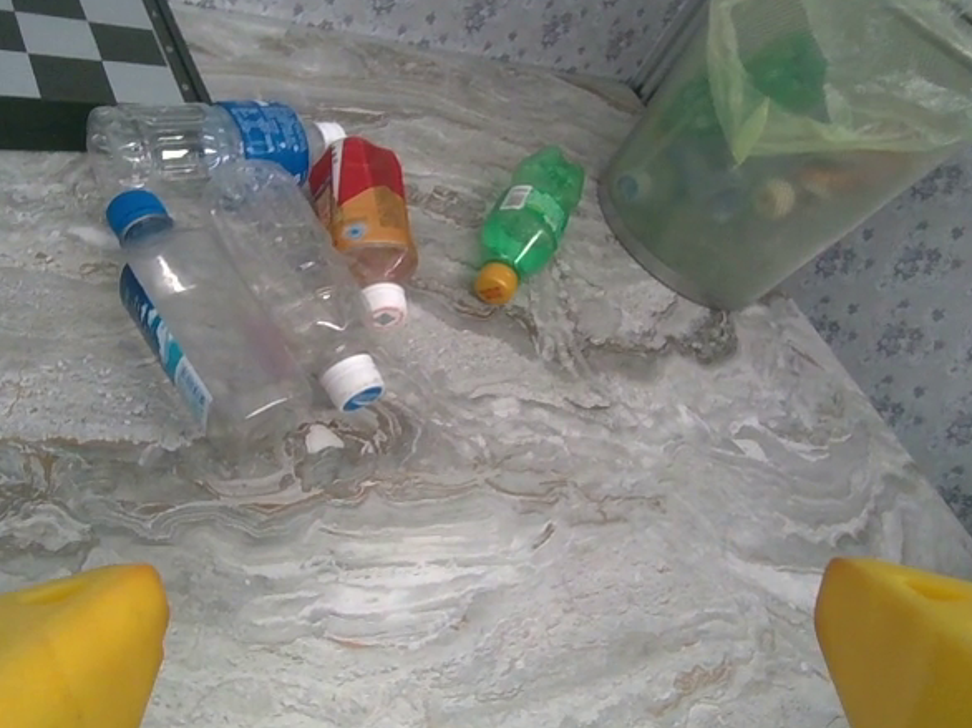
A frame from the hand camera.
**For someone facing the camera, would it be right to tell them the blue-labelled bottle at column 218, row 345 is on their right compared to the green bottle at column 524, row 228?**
yes

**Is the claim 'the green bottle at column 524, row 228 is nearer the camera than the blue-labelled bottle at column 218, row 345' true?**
no

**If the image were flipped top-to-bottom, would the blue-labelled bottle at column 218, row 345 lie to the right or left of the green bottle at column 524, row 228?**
left

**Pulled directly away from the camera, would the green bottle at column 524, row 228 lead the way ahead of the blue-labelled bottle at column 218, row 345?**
yes

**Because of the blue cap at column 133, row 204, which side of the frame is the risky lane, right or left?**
left

